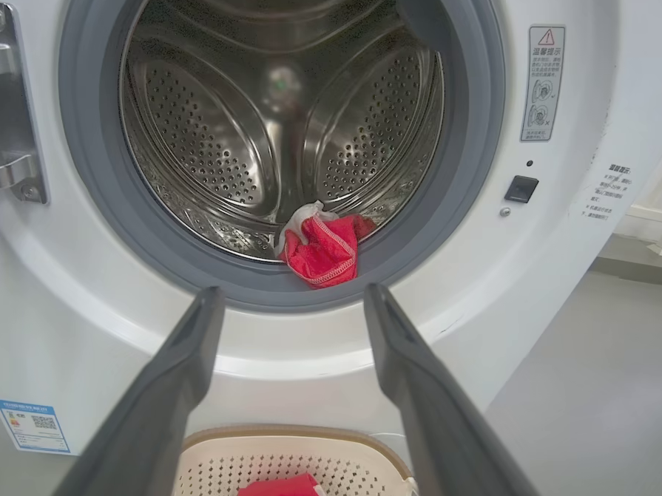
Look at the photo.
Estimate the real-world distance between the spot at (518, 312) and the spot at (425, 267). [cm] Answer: 10.2
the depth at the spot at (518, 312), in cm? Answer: 36.8
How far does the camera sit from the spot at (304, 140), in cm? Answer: 60.8
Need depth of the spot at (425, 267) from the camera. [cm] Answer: 35.2
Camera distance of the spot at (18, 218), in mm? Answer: 266
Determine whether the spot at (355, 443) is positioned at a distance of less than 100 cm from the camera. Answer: yes
